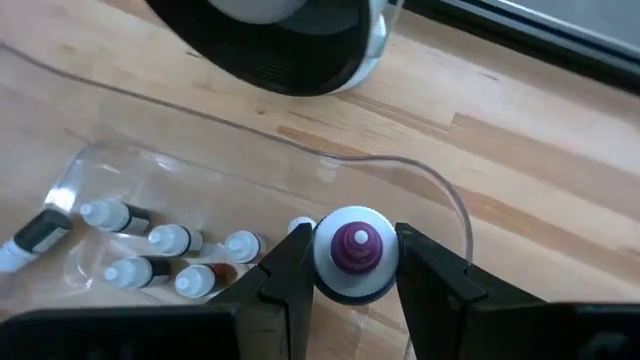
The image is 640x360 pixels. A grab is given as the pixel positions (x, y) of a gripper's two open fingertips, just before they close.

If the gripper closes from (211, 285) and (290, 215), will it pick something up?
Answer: No

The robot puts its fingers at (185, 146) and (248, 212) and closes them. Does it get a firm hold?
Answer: No

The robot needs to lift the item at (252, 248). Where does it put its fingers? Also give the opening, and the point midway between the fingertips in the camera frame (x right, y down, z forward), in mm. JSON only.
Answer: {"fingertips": [[233, 221], [266, 276]], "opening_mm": 40, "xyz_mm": [-47, 42, 200]}

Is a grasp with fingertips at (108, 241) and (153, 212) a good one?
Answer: Yes

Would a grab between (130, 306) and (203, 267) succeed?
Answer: No

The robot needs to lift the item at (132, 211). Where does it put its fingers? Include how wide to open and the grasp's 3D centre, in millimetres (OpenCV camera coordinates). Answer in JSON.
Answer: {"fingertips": [[116, 251], [138, 188]], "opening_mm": 40, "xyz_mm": [-126, 24, 204]}

